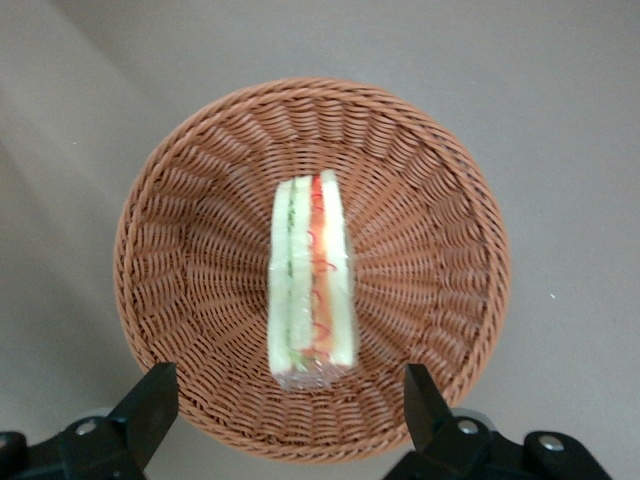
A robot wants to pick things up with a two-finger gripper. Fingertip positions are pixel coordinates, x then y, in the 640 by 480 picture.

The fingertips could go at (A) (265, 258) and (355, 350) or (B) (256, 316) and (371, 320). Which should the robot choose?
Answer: B

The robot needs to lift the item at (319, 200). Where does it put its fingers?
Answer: [[247, 312], [375, 297]]

